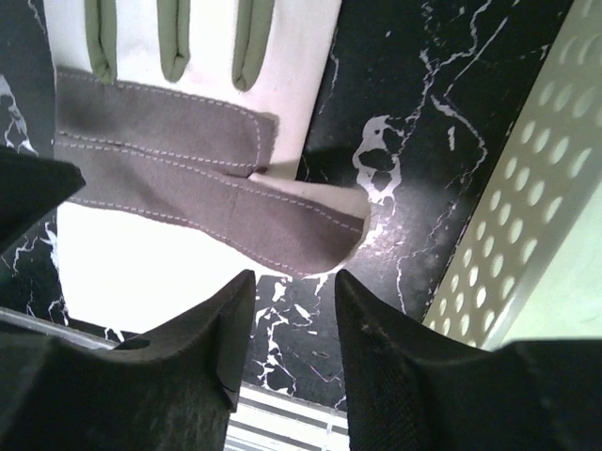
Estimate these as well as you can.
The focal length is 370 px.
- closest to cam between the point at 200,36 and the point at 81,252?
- the point at 200,36
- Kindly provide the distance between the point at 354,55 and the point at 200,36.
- 0.070 m
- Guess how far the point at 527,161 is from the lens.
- 0.143 m
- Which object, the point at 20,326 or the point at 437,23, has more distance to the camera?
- the point at 20,326
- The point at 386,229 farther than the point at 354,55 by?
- 0.032 m
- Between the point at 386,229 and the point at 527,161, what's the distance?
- 0.074 m
